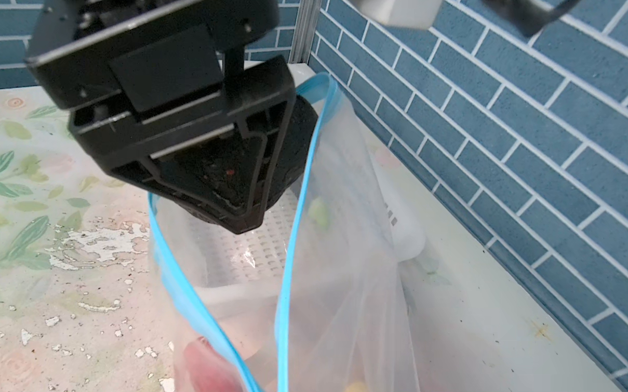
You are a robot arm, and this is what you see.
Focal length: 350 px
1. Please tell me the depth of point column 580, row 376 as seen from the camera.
43.5 cm
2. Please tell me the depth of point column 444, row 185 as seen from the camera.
61.7 cm
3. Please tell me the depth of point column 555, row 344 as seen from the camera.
45.9 cm
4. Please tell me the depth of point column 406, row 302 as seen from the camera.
43.9 cm
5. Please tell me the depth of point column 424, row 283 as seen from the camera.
47.0 cm
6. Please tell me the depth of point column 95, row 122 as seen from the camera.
10.3 cm
